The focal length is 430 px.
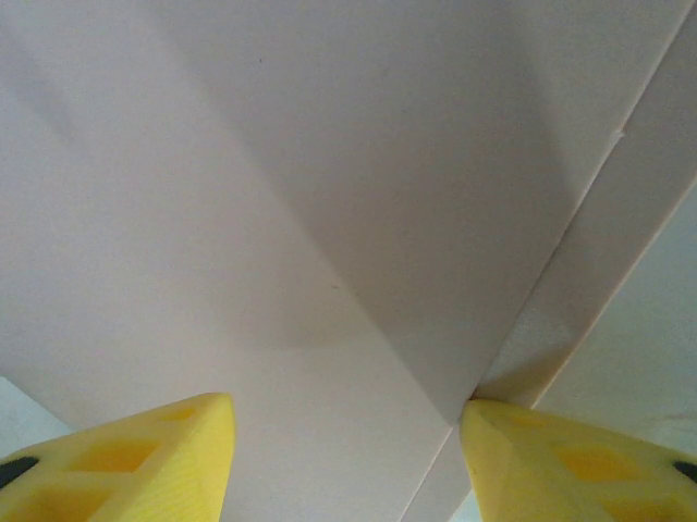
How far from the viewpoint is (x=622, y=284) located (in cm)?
6.2

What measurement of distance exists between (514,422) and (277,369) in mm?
62

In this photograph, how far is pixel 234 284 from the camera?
4.16 inches

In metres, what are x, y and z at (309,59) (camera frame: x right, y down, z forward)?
(-0.006, -0.033, 0.069)

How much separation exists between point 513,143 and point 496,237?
0.049 ft

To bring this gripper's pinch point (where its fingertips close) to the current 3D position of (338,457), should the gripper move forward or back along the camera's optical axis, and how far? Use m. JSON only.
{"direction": "forward", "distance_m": 0.029}

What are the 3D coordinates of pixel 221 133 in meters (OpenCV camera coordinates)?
(-0.025, -0.026, 0.085)

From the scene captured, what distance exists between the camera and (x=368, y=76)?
0.066 meters

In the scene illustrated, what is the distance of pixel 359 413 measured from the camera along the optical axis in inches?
4.20

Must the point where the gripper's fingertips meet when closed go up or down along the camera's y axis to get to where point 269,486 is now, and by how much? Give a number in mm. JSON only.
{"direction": "down", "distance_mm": 51}

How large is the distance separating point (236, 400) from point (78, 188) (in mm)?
79

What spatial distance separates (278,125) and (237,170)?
0.048 ft

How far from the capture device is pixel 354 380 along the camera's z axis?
0.101m

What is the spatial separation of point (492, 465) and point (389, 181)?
5.7 centimetres

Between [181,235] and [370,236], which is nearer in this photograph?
[370,236]

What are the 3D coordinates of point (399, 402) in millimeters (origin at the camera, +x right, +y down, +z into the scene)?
(12, 32, 97)

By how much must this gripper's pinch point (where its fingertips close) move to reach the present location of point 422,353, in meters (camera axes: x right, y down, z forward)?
(0.014, -0.015, -0.007)

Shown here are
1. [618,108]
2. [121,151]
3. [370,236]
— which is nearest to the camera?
[618,108]

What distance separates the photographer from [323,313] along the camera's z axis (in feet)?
0.310

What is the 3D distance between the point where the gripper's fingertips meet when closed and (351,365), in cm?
1.1

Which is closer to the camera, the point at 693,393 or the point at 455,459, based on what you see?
the point at 693,393

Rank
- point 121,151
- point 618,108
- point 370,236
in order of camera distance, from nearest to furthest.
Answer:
1. point 618,108
2. point 370,236
3. point 121,151

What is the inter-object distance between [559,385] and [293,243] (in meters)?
0.057

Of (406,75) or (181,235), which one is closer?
(406,75)

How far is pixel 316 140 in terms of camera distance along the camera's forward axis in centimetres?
7.5

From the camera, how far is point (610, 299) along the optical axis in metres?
0.064

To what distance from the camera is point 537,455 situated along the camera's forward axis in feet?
0.215
